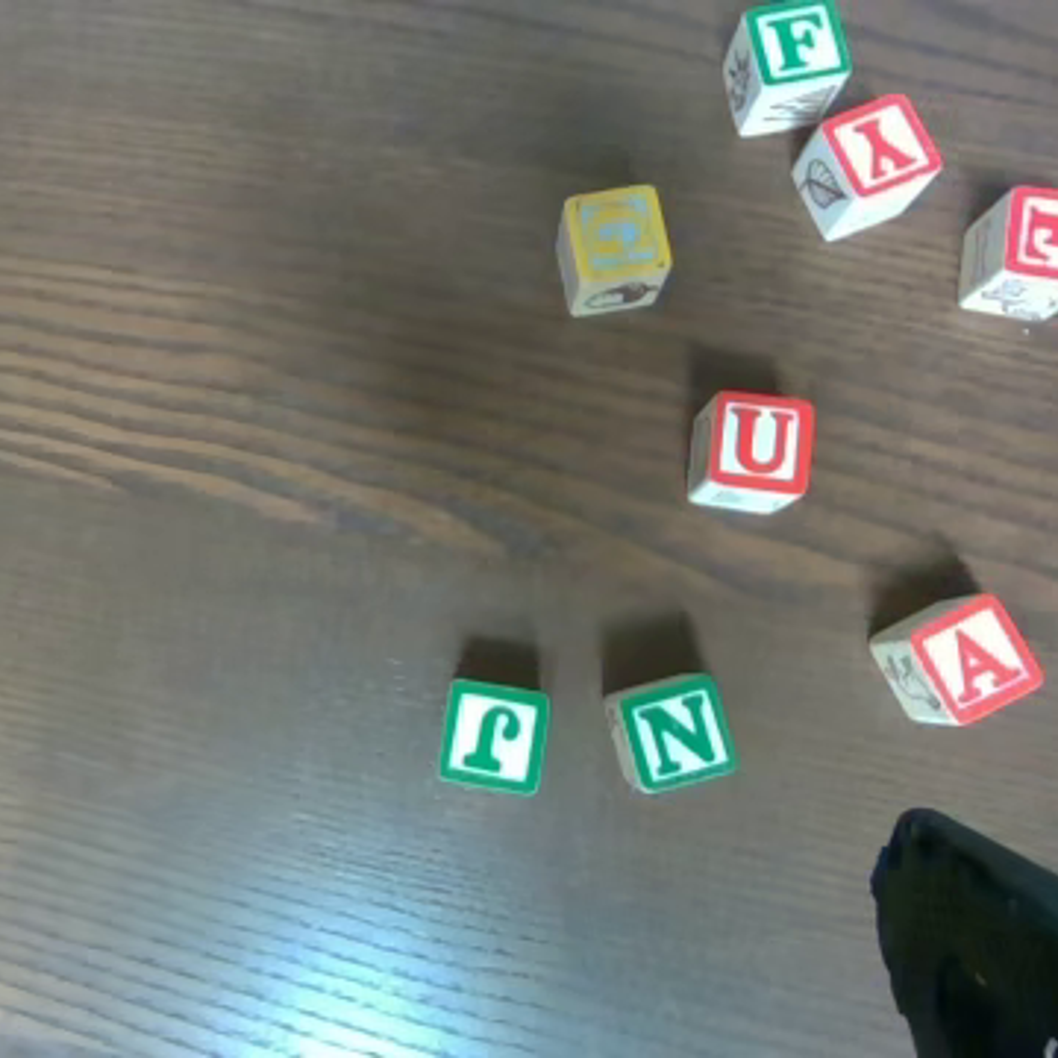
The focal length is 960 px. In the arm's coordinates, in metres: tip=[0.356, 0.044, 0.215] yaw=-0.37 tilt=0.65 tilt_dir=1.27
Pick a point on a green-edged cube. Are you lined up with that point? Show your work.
Green-edged cube: at (495, 715)
Where the gripper would land, going straight down: (429, 763)
Gap right in the picture ≈ 0.020 m
Gap up in the picture ≈ 0.015 m
Picture right, in the arm's axes = (cos(yaw), sin(yaw)) = (cos(-0.37), sin(-0.37)) = (0.932, -0.362)
Picture up, in the arm's axes = (-sin(yaw), cos(yaw)) = (0.362, 0.932)
Move = gap right × picture right + gap up × picture up = 0.020 × (0.932, -0.362) + 0.015 × (0.362, 0.932) = (0.024, 0.007) m
Target = tip + move = (0.356, 0.044) + (0.024, 0.007) = (0.380, 0.051) m
Length of the move = √(0.024² + 0.007²) = 0.025 m
Lined up (within 0.02 m)? 0.025 ≥ 0.02, so no
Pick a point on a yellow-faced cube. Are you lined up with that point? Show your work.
Yellow-faced cube: at (612, 236)
Where the gripper would land, going straight down: (429, 763)
Gap right in the picture ≈ 0.060 m
Gap up in the picture ≈ 0.169 m
Picture right, in the arm's axes = (cos(yaw), sin(yaw)) = (cos(-0.37), sin(-0.37)) = (0.932, -0.362)
Picture up, in the arm's axes = (-sin(yaw), cos(yaw)) = (0.362, 0.932)
Move = gap right × picture right + gap up × picture up = 0.060 × (0.932, -0.362) + 0.169 × (0.362, 0.932) = (0.117, 0.136) m
Target = tip + move = (0.356, 0.044) + (0.117, 0.136) = (0.473, 0.180) m
Length of the move = √(0.117² + 0.136²) = 0.179 m
Lined up (within 0.02 m)? 0.179 ≥ 0.02, so no
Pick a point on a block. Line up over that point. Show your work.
Block: at (789, 54)
Where the gripper would land, going straight down: (429, 763)
Gap right in the picture ≈ 0.120 m
Gap up in the picture ≈ 0.234 m
Picture right, in the arm's axes = (cos(yaw), sin(yaw)) = (cos(-0.37), sin(-0.37)) = (0.932, -0.362)
Picture up, in the arm's axes = (-sin(yaw), cos(yaw)) = (0.362, 0.932)
Move = gap right × picture right + gap up × picture up = 0.120 × (0.932, -0.362) + 0.234 × (0.362, 0.932) = (0.197, 0.175) m
Target = tip + move = (0.356, 0.044) + (0.197, 0.175) = (0.553, 0.219) m
Length of the move = √(0.197² + 0.175²) = 0.264 m
Lined up to begin with (within 0.02 m)? 0.264 ≥ 0.02, so no
